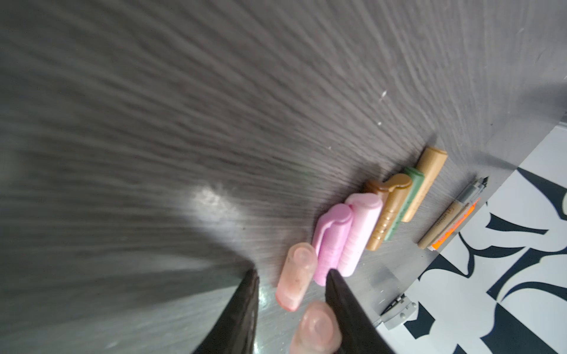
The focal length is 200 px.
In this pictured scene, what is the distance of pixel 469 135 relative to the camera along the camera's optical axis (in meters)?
0.168

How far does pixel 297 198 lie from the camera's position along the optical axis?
0.085 metres

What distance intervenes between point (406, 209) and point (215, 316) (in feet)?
0.419

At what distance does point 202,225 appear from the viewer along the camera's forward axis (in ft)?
0.213

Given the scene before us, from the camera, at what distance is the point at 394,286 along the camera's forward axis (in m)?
0.427

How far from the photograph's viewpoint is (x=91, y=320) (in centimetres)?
6.1

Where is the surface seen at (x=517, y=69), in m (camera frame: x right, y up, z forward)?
(0.170, 0.070, 0.148)

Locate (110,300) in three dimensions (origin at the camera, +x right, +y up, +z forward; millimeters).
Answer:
(-56, -38, 61)

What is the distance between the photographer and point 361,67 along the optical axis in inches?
2.61

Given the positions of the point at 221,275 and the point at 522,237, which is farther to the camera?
the point at 522,237

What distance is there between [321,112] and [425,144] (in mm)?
97

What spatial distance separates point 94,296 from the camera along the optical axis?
5.8 centimetres

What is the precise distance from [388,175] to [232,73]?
107 mm

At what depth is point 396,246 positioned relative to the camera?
9.41 inches

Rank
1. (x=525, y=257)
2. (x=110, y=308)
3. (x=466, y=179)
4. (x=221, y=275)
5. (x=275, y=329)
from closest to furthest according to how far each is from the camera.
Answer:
(x=110, y=308), (x=221, y=275), (x=275, y=329), (x=466, y=179), (x=525, y=257)

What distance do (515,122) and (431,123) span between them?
226 millimetres

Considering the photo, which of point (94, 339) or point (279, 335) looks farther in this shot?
point (279, 335)

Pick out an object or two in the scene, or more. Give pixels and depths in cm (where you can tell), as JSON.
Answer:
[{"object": "pale pink cap", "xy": [316, 331]}, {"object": "pen caps", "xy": [362, 220], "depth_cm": 9.6}]
